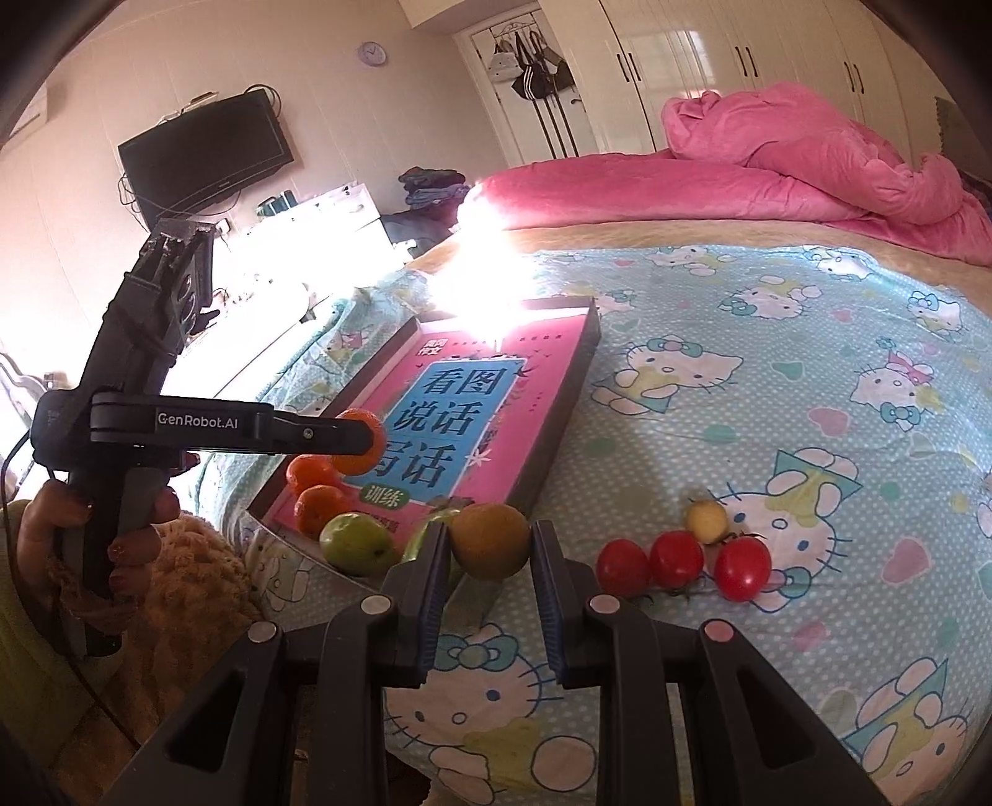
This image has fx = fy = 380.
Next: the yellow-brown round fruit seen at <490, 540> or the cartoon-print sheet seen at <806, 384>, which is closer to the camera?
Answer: the yellow-brown round fruit
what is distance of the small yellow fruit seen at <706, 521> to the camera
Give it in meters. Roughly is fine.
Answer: 0.17 meters
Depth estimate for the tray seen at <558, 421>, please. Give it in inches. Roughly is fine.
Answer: 10 inches
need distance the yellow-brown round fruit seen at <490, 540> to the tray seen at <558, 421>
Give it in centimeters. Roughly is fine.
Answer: 16 centimeters
